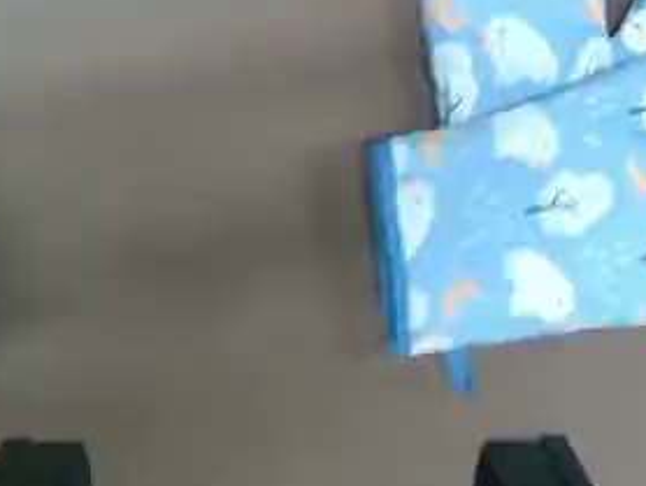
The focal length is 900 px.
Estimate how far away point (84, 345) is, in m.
0.501
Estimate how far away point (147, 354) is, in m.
0.512
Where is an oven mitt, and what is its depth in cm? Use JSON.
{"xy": [551, 215], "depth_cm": 51.2}
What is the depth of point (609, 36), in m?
0.533
